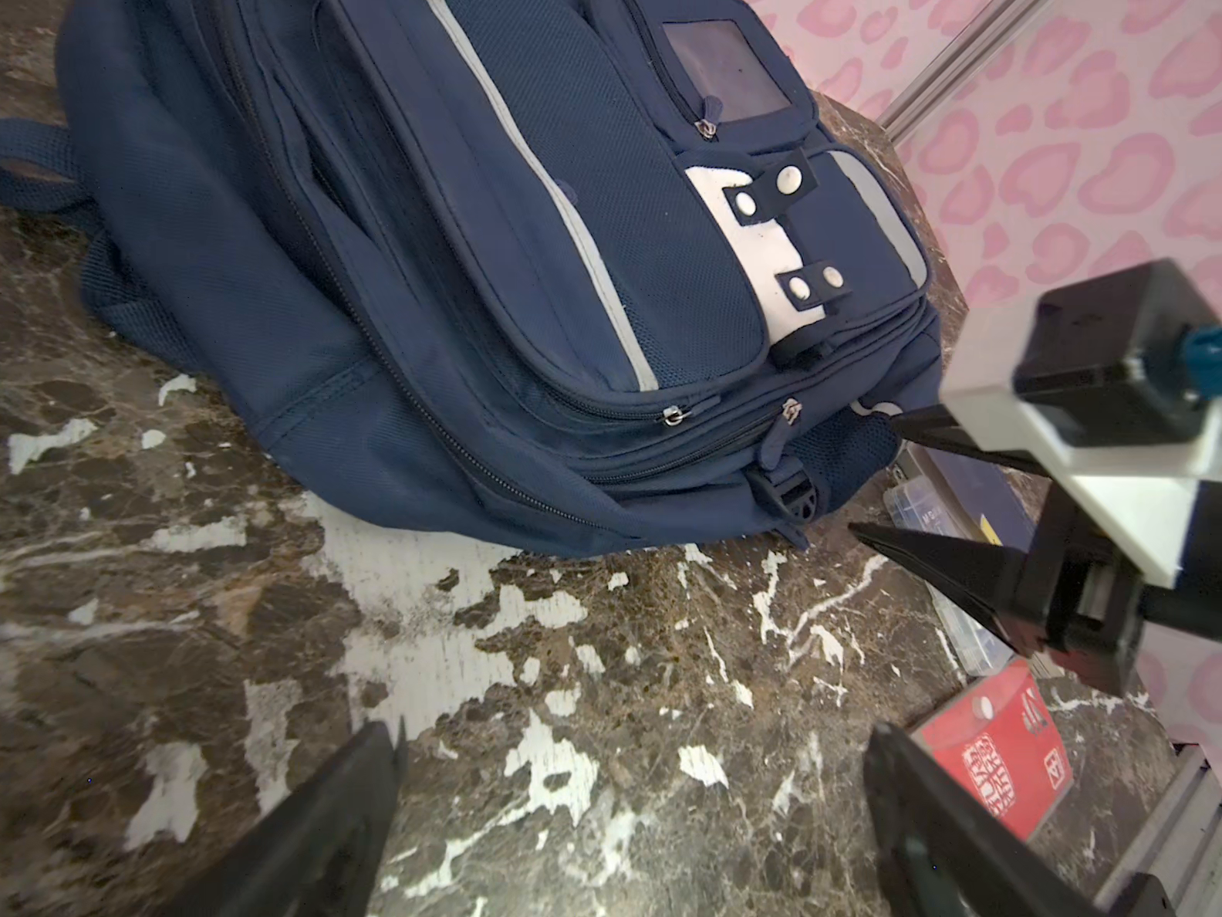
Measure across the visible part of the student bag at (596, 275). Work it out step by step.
Actual size: about 45.5 cm
Opposite edges: (82, 275), (934, 275)
Size in pixels = 934 - 82 = 852 px
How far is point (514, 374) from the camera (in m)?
0.187
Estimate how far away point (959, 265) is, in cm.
66.1
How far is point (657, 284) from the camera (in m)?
0.245
